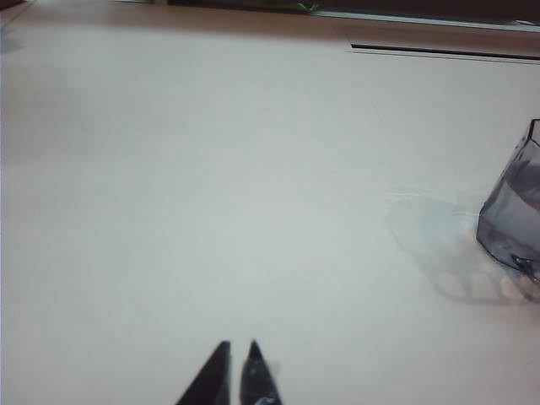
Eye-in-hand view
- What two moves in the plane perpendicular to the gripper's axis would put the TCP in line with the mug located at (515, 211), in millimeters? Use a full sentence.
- Move the gripper 184 mm to the right and 64 mm down.
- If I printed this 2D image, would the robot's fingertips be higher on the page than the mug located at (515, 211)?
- No.
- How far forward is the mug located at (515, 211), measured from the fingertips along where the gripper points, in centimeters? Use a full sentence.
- The approach-axis offset between the TCP and the mug located at (515, 211) is 18.4 cm.
